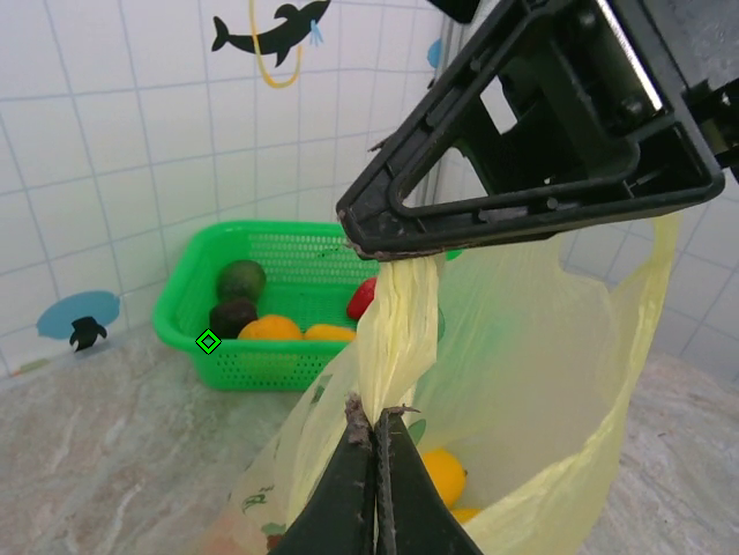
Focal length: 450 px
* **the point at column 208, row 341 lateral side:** left
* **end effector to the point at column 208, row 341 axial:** 28 cm
